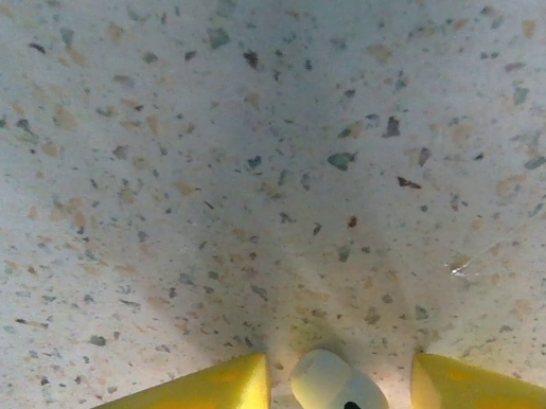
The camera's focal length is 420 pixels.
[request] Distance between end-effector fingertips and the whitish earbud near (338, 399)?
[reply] 0.8 centimetres
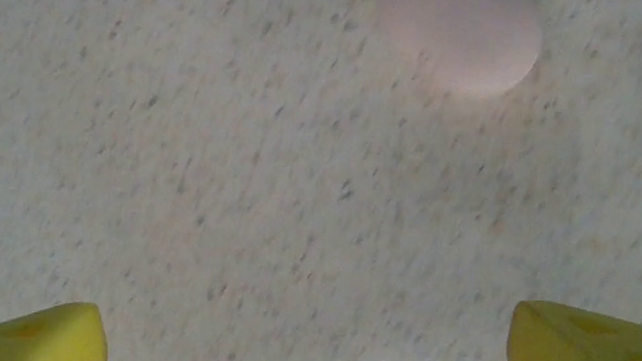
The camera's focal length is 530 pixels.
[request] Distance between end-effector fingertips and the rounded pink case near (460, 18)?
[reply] 12.0 centimetres
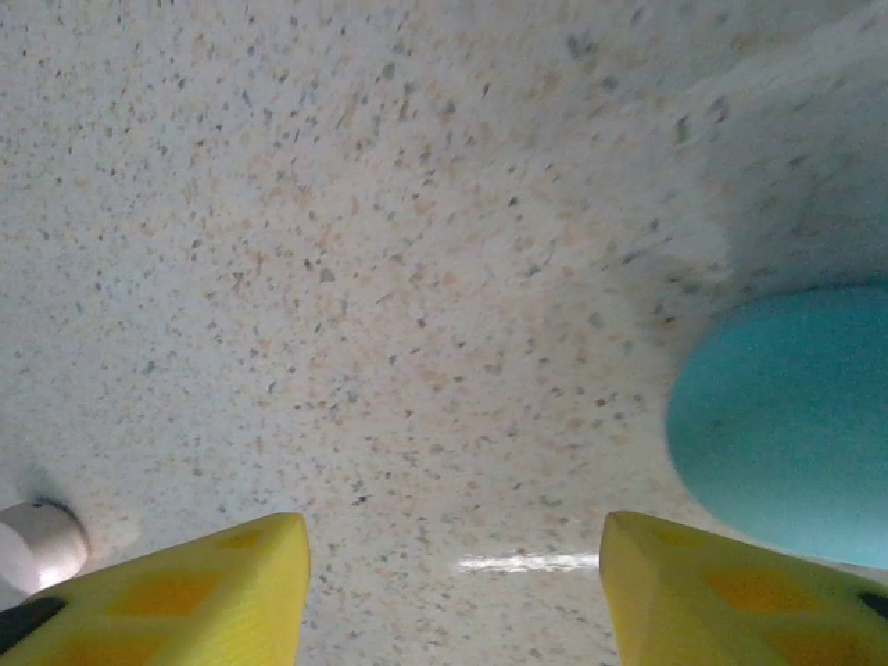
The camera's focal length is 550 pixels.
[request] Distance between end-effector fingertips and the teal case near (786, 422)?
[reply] 5.6 centimetres
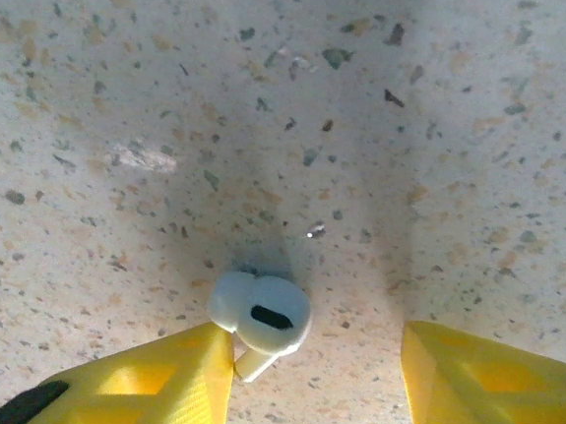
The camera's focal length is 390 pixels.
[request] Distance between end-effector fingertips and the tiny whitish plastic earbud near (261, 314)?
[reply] 2.0 centimetres
